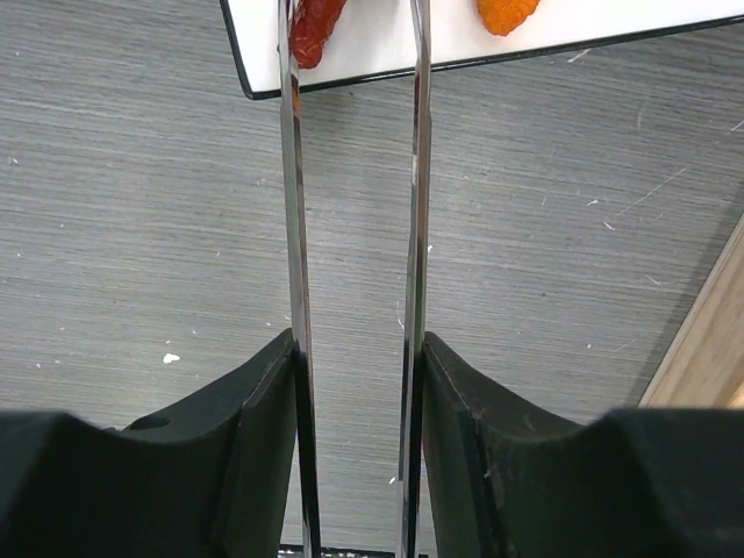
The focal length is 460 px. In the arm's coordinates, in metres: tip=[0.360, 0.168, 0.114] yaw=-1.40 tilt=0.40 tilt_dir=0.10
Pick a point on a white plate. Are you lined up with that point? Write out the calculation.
White plate: at (370, 45)
Spot straight below the gripper: (356, 230)
Gap right in the image: about 0.006 m
Gap up in the image: about 0.085 m
Image right, in the arm's axes = (cos(yaw), sin(yaw)) = (cos(-1.40), sin(-1.40)) = (0.170, -0.985)
Image up, in the arm's axes = (-sin(yaw), cos(yaw)) = (0.985, 0.170)
Move = gap right * image right + gap up * image up = 0.006 * (0.170, -0.985) + 0.085 * (0.985, 0.170) = (0.085, 0.009) m
New position = tip + move = (0.360, 0.168) + (0.085, 0.009) = (0.445, 0.177) m
Distance to move = sqrt(0.085^2 + 0.009^2) = 0.085 m
Lined up (within 0.02 m)? 0.085 >= 0.02, so no
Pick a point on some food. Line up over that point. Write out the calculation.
Food: at (321, 22)
Spot straight below the gripper: (356, 230)
Gap right in the image: about -0.012 m
Gap up in the image: about 0.093 m
Image right, in the arm's axes = (cos(yaw), sin(yaw)) = (cos(-1.40), sin(-1.40)) = (0.170, -0.985)
Image up, in the arm's axes = (-sin(yaw), cos(yaw)) = (0.985, 0.170)
Move = gap right * image right + gap up * image up = -0.012 * (0.170, -0.985) + 0.093 * (0.985, 0.170) = (0.090, 0.028) m
New position = tip + move = (0.360, 0.168) + (0.090, 0.028) = (0.450, 0.196) m
Distance to move = sqrt(0.090^2 + 0.028^2) = 0.094 m
Lined up to begin with (within 0.02 m)? 0.094 >= 0.02, so no
